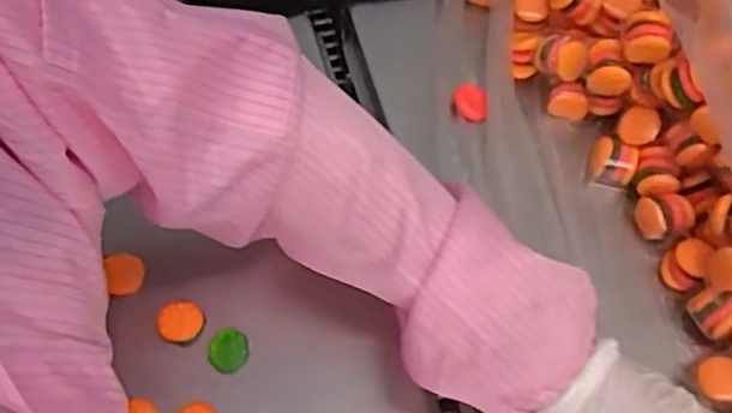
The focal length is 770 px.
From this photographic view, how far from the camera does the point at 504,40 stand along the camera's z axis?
59.2cm

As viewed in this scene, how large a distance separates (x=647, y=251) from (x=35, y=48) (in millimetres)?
423

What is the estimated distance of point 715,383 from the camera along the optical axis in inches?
18.83

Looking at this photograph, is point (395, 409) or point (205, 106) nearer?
point (205, 106)

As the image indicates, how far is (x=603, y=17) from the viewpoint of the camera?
0.564 meters

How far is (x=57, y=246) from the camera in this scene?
0.328m

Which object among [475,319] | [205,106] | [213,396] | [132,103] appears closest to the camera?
[132,103]

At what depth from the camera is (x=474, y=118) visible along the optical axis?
580 millimetres

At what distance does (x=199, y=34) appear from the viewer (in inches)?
13.56

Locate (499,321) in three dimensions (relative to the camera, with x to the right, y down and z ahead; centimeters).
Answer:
(6.8, 5.9, 39.4)

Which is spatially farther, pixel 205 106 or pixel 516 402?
pixel 516 402

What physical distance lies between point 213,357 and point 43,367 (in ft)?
0.644

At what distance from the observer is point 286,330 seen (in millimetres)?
513

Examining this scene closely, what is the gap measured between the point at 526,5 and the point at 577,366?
0.320 meters

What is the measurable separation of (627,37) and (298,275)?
0.902 ft

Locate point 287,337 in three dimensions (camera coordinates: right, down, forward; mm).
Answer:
(-52, 87, 511)

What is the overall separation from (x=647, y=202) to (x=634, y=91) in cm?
7.9

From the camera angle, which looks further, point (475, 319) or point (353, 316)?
point (353, 316)

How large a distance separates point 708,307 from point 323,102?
284 mm

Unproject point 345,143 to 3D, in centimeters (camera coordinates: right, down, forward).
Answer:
(-1.1, -3.2, 39.1)

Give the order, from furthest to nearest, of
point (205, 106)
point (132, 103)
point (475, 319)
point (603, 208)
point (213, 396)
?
point (603, 208) → point (213, 396) → point (475, 319) → point (205, 106) → point (132, 103)

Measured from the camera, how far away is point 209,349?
0.496m

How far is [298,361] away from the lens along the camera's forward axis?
1.655 feet
